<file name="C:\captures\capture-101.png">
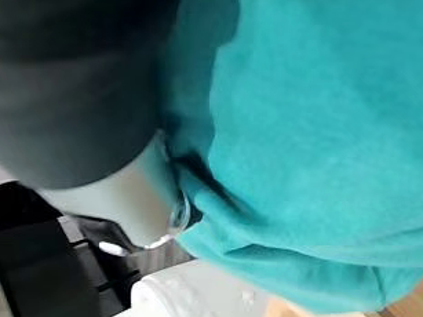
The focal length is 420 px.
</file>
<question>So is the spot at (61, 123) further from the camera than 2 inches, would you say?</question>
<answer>yes</answer>
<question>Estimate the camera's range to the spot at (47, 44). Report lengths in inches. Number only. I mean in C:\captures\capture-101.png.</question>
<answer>3.2</answer>
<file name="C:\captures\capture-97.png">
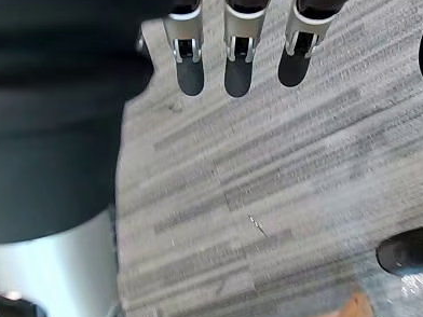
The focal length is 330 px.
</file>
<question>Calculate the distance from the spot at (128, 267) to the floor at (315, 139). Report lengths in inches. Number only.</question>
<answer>21.0</answer>
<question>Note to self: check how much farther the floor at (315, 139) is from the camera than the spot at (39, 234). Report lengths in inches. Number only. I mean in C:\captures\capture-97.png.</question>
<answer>21.3</answer>
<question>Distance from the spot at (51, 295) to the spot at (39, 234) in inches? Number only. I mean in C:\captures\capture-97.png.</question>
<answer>0.8</answer>
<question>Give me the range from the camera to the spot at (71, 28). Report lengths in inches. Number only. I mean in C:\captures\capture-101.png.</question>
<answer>3.1</answer>
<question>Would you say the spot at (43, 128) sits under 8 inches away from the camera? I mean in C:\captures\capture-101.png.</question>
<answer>yes</answer>
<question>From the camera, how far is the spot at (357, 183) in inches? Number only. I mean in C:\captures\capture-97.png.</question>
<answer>22.6</answer>
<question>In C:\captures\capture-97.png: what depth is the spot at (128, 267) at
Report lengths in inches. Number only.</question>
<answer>31.2</answer>
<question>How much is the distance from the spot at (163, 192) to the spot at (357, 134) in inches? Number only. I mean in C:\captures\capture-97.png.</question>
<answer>17.1</answer>
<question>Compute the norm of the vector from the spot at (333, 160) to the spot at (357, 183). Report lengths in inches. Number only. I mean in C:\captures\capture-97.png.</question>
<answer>2.3</answer>
